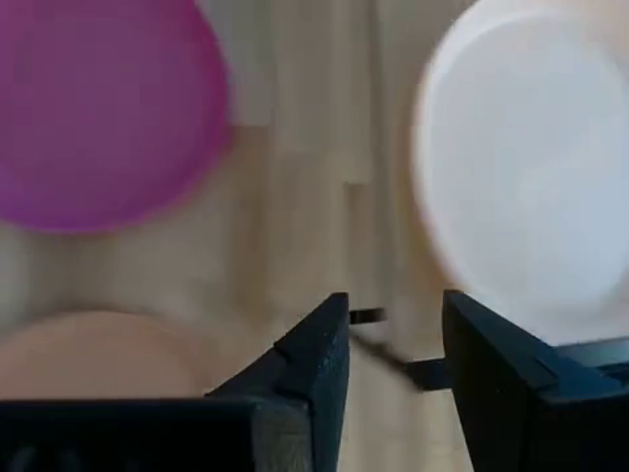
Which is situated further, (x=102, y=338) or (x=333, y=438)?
(x=102, y=338)

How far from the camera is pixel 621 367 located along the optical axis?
0.704 feet

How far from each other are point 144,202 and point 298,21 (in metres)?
0.19

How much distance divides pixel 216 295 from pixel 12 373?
136mm

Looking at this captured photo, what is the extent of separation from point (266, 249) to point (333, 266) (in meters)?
0.05

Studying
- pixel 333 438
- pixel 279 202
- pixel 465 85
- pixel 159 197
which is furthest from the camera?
pixel 279 202

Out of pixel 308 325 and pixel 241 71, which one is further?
pixel 241 71

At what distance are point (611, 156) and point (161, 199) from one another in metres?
0.28

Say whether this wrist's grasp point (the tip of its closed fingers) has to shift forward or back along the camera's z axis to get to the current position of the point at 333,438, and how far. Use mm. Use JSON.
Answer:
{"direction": "back", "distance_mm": 29}

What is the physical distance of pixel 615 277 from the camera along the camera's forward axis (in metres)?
0.22

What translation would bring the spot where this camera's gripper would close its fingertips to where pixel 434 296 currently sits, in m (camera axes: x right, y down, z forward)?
(0.036, 0.010, 0.090)

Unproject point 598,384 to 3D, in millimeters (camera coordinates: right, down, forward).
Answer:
(41, 22, 58)

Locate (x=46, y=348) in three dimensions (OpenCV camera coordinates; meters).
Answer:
(-0.178, 0.075, 0.300)

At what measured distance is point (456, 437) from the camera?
0.35 meters

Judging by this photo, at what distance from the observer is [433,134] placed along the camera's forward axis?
0.661 feet

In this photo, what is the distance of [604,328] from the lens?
0.703 ft

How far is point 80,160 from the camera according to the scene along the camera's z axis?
12.09 inches

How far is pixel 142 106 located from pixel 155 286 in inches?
5.07

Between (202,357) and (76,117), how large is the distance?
189 millimetres

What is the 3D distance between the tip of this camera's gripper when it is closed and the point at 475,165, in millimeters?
128

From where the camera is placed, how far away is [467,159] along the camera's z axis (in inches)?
8.13

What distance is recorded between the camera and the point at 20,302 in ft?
0.98

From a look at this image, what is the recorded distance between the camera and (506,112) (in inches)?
8.35

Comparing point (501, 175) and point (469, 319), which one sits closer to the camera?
point (469, 319)

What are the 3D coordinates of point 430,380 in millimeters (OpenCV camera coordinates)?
(56, 70, 199)

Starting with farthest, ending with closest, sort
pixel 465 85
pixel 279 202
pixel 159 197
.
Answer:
1. pixel 279 202
2. pixel 159 197
3. pixel 465 85

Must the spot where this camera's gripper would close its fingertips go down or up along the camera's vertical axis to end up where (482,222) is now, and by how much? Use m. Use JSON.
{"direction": "up", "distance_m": 0.026}
